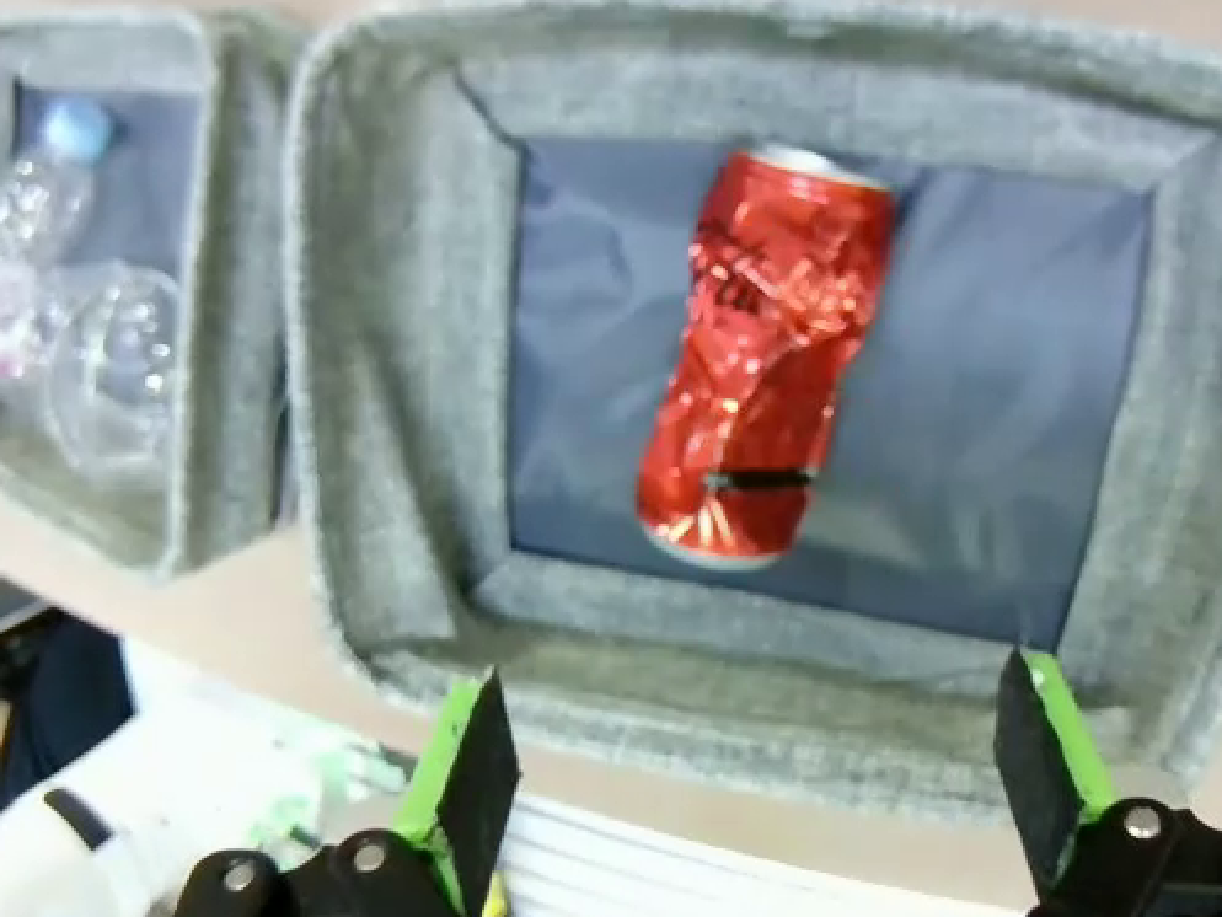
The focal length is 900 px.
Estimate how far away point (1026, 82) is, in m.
0.232
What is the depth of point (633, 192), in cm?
29.5
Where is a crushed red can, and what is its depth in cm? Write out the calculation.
Position in the image: (758, 352)
Endpoints: (707, 558), (815, 162)
Size in the image = sqrt((815 - 707)**2 + (558 - 162)**2) = 410 px
True size ~ 12.1 cm
Depth = focal length * true size / size in the image = 900 * 12.1 / 410 = 26.6 cm
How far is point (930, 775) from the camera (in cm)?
25.5
